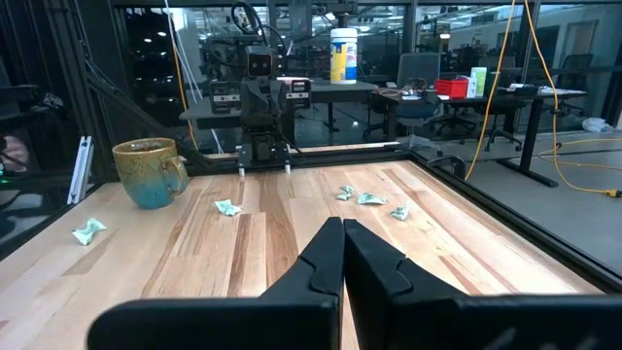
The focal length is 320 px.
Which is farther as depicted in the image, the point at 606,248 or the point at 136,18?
the point at 136,18

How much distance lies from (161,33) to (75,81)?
318.7 cm

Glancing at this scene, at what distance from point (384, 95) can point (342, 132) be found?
125.7 cm

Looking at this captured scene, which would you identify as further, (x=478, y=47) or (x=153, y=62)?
(x=478, y=47)

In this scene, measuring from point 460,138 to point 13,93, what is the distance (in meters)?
3.850

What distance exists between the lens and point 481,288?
349mm

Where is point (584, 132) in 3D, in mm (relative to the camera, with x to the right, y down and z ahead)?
(3664, -595, 4276)

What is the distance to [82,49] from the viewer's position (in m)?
0.621

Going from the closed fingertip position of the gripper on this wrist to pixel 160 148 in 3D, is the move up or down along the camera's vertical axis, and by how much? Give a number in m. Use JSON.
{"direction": "up", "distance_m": 0.066}

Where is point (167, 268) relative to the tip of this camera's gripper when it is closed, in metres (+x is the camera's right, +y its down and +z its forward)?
(-0.200, 0.099, 0.288)

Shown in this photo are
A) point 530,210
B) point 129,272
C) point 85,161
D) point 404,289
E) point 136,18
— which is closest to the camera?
point 404,289

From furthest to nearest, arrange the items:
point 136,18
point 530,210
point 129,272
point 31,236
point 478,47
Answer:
1. point 478,47
2. point 136,18
3. point 530,210
4. point 31,236
5. point 129,272

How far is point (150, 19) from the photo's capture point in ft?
10.592

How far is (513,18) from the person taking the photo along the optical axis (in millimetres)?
3572

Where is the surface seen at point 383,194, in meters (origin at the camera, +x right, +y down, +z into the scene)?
(0.126, 0.036, 0.601)

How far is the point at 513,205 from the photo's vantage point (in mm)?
2439

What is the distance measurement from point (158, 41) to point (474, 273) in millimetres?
3795

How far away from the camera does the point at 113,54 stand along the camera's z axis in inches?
98.55

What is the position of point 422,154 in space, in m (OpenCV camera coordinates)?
(0.261, -0.055, 0.782)

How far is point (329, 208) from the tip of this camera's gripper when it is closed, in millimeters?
445

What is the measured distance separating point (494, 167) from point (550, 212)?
1022 mm

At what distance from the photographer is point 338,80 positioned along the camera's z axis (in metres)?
1.296

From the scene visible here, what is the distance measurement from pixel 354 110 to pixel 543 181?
6.776ft

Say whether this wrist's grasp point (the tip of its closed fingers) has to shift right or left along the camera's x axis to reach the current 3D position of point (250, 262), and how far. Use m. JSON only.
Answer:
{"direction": "left", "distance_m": 0.096}

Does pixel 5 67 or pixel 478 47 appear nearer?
pixel 5 67

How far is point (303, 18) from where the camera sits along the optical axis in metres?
1.428

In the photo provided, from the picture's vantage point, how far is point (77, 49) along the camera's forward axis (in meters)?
0.615
